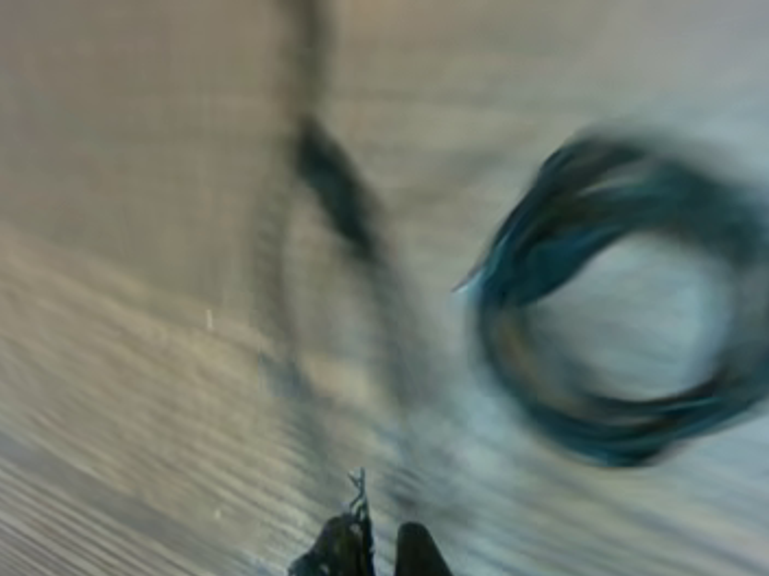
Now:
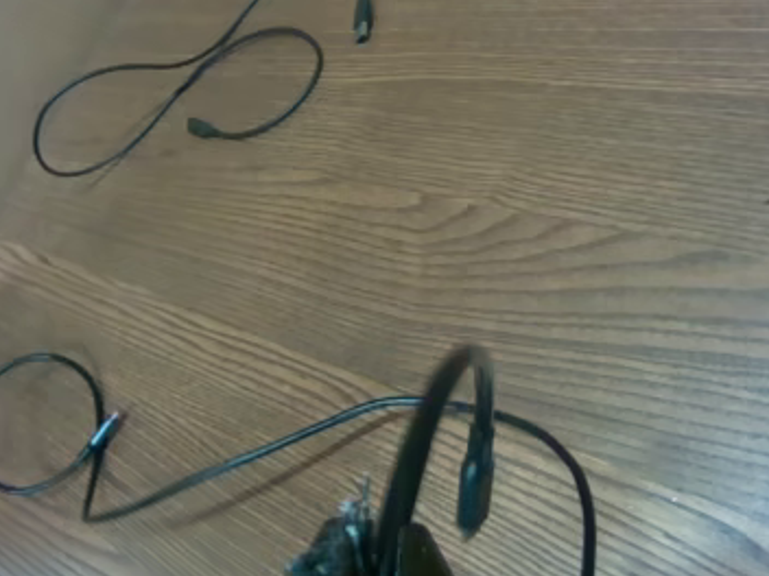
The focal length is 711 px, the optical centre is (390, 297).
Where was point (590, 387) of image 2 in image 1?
[125, 185]
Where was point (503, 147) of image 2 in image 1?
out of view
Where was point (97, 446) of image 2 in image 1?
out of view
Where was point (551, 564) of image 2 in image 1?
[77, 413]
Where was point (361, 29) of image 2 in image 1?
out of view
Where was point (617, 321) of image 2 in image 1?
[158, 93]
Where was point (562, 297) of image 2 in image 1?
[97, 62]
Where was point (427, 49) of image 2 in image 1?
out of view
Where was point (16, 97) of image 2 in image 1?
out of view
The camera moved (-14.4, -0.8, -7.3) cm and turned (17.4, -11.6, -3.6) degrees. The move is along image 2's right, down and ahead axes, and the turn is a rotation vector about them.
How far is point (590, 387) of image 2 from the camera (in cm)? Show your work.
In image 1: (125, 185)
Lens distortion: small
Without the rotation = (125, 185) rotated by (-17.4, 11.6, 3.6) degrees = (281, 392)
Shift in x = 281 - 590 = -309 px
Pixels from centre = 281 - 390 = -109 px
Depth = (focal length * move right - pixels from centre * move ahead) / shift = (711 * (-14.4) - (-109) * (-7.3)) / (-309) = (-10238.4 - 795.7) / (-309) = -11034.1 / (-309) = 35.7 cm
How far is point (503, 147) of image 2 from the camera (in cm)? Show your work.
In image 1: out of view, so can't triangulate
Depth: about 43.7 cm
